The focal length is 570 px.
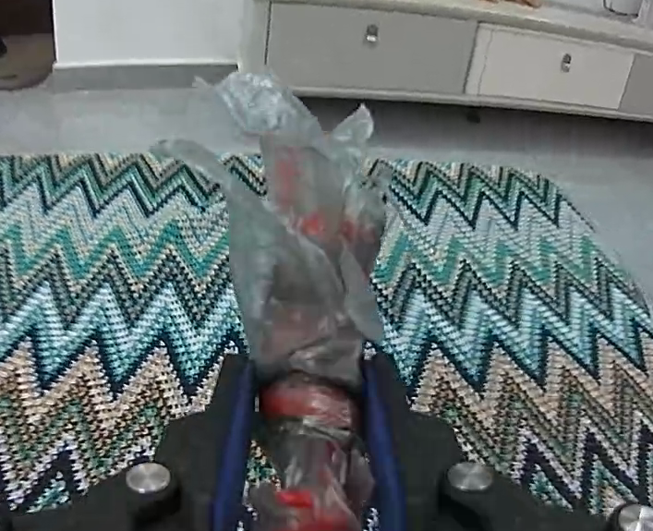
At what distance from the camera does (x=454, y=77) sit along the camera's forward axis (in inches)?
61.07

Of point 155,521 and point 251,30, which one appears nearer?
point 155,521

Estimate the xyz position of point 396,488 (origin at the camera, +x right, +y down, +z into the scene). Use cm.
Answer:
(1.1, 3.5, 8.5)

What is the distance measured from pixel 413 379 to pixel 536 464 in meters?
0.089

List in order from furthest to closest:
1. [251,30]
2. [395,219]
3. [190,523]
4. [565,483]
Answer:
[251,30], [395,219], [565,483], [190,523]

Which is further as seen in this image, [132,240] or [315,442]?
[132,240]

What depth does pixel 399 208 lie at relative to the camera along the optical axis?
462mm

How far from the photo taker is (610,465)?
11.37 inches

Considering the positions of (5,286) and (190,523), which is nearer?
(190,523)

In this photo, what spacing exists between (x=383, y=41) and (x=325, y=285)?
146.8 cm

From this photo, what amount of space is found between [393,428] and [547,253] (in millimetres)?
381

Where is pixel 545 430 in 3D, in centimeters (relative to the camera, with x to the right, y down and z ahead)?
(12.8, 9.8, 30.5)

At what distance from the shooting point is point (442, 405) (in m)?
0.316

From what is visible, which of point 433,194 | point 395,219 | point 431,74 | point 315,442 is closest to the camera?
point 315,442

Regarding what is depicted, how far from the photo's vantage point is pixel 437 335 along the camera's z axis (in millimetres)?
358

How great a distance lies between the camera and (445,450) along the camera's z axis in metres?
0.093

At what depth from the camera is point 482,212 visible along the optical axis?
0.472m

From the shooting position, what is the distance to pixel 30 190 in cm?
42.4

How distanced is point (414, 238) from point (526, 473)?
205mm

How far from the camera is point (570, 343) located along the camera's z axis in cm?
36.2

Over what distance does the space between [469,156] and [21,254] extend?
140.5 cm

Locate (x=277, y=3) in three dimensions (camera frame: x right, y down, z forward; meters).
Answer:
(-0.121, -0.655, 1.311)

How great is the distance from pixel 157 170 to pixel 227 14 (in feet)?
4.388
